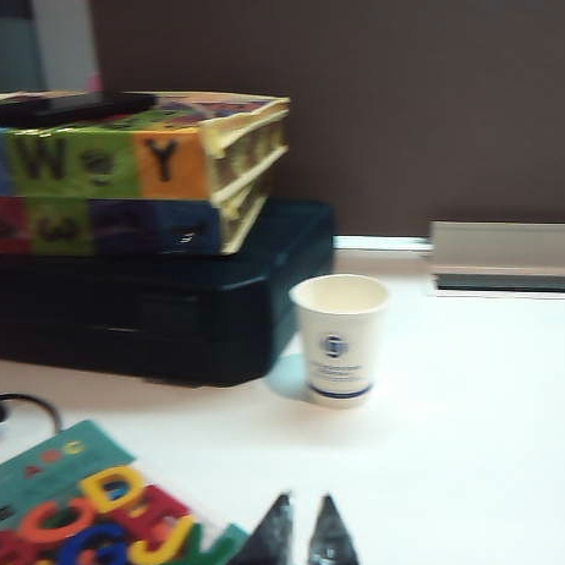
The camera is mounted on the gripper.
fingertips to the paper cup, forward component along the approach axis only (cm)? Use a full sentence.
The paper cup lies ahead of the gripper tips, along the gripper axis, by 26.1 cm.
